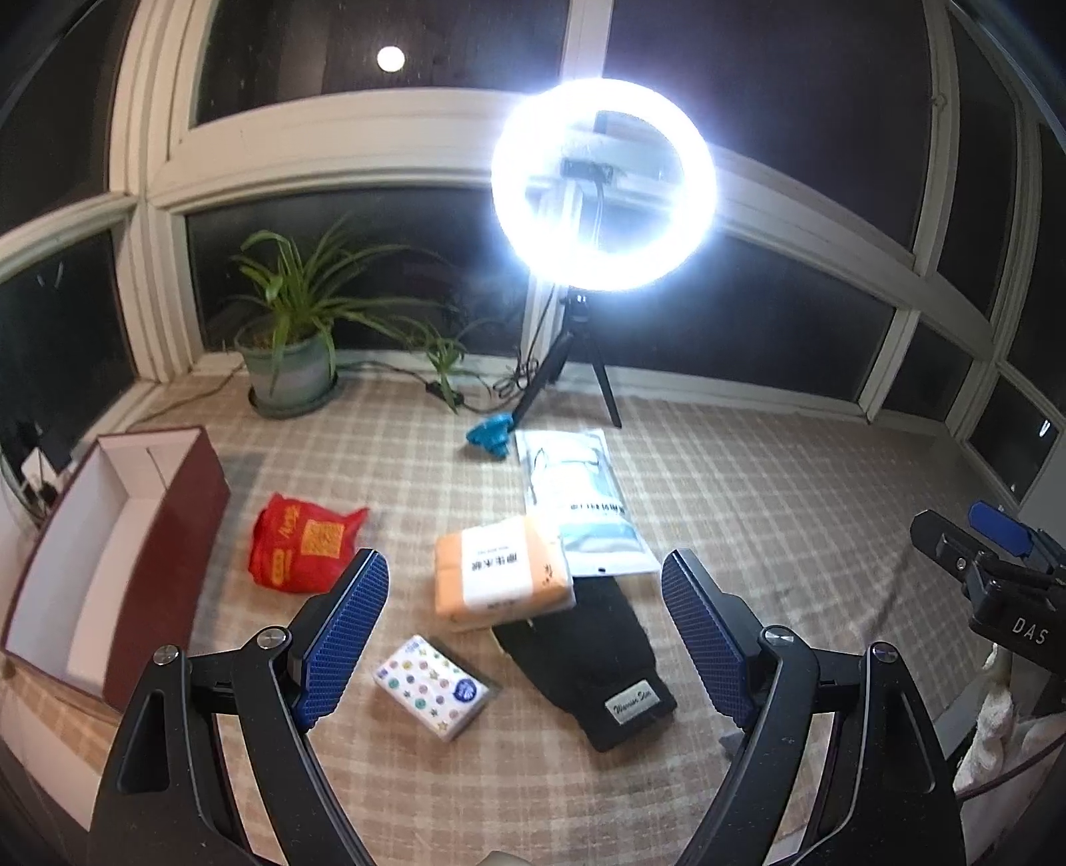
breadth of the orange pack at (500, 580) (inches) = 4
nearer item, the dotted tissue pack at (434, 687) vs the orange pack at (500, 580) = dotted tissue pack
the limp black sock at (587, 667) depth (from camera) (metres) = 0.29
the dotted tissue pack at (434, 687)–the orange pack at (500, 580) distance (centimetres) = 10
